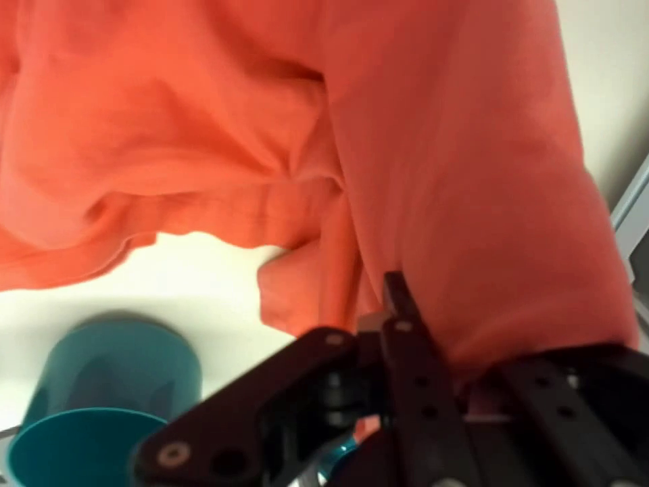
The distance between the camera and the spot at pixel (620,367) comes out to 0.11 m.
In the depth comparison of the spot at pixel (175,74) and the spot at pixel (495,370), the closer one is the spot at pixel (495,370).
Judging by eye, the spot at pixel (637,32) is 0.27 m from the camera.
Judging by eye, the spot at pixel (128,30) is 0.23 m from the camera.
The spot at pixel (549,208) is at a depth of 0.12 m.
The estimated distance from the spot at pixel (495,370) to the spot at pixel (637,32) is 0.26 m.
